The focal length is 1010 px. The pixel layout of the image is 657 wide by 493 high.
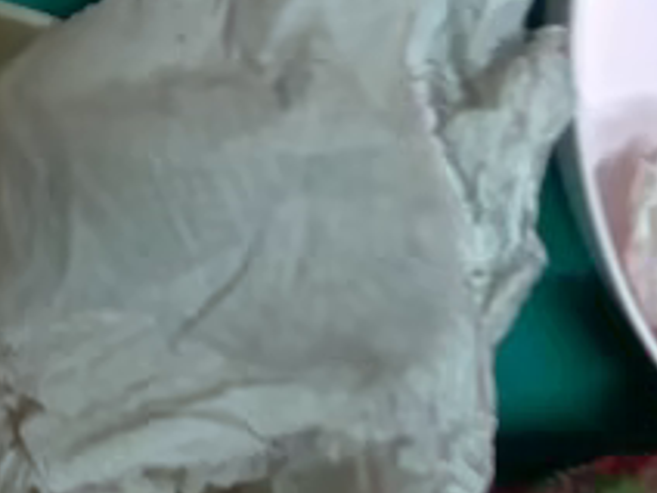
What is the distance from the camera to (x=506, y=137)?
131 mm

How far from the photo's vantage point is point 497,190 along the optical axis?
0.131 m

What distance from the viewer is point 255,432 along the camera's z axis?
11.0 cm

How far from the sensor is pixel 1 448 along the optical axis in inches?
3.80

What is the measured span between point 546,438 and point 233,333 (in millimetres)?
106

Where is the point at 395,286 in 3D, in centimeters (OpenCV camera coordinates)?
(0.6, 0.4, 10.7)

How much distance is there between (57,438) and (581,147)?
93 mm

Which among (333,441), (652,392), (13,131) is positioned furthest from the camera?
(652,392)

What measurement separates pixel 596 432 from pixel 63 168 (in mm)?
135

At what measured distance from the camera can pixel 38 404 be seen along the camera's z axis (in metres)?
0.097

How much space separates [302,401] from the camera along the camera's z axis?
0.360 feet

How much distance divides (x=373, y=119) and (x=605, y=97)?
7.6 cm

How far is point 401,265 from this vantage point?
0.107m

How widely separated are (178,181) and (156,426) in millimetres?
27

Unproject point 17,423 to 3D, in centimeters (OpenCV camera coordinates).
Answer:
(-3.1, 1.8, 9.7)

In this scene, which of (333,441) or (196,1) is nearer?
(196,1)

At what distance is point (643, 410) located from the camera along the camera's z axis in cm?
19.8

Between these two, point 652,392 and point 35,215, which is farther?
point 652,392

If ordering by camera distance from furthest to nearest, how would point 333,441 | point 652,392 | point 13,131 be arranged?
point 652,392
point 333,441
point 13,131

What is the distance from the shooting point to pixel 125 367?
0.099m

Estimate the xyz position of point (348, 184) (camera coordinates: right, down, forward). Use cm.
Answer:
(0.2, -0.6, 10.1)
